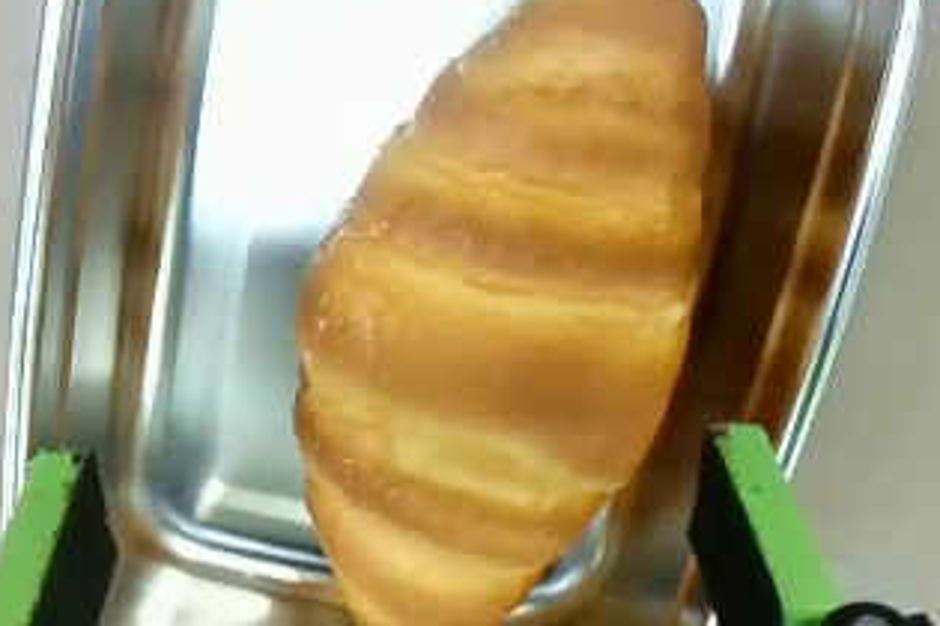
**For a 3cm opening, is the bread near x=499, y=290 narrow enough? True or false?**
False.

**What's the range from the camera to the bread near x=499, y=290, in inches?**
7in.

